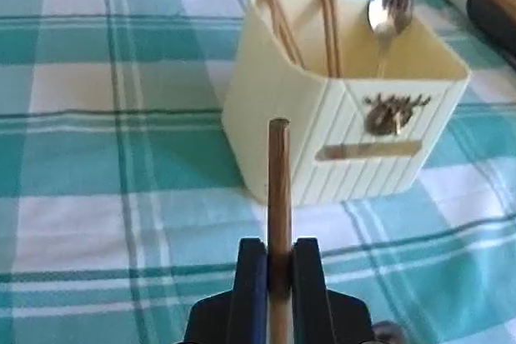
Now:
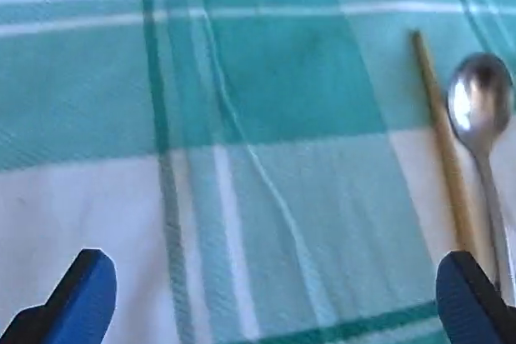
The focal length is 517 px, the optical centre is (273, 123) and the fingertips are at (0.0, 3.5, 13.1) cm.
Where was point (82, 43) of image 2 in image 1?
[91, 325]
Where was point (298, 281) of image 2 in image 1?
out of view
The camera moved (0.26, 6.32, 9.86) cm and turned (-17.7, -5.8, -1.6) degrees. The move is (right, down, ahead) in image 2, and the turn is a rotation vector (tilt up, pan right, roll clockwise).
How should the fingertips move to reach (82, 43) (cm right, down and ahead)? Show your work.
Same point in image 1: (91, 325)
Lens distortion: too large to triangulate
Estimated depth ≈ 21.5 cm
Right of the camera ≈ -8.5 cm
Down from the camera ≈ -3.5 cm
Offset = (right, down, depth) - fingertips = (-8.5, -3.5, 21.5) - (0.0, 3.5, 13.1) = (-8.5, -7.0, 8.4) cm
Would the fingertips close on that exact spot? no
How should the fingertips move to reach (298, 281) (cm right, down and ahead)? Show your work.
Same point in image 1: out of view, so can't triangulate
Estimated depth ≈ 17.7 cm
Right of the camera ≈ 0.9 cm
Down from the camera ≈ 5.6 cm
Offset = (right, down, depth) - fingertips = (0.9, 5.6, 17.7) - (0.0, 3.5, 13.1) = (0.9, 2.1, 4.6) cm
Would the fingertips close on that exact spot? no
